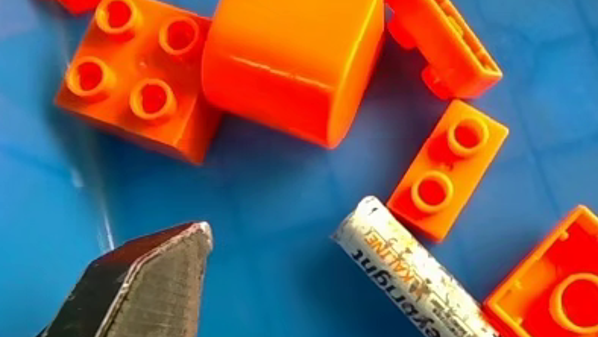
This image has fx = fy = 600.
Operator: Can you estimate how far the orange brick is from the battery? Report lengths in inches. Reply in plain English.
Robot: ~1.1 inches
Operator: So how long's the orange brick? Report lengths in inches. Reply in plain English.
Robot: Estimated 1.2 inches.
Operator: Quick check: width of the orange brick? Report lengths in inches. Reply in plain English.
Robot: 0.6 inches, roughly.
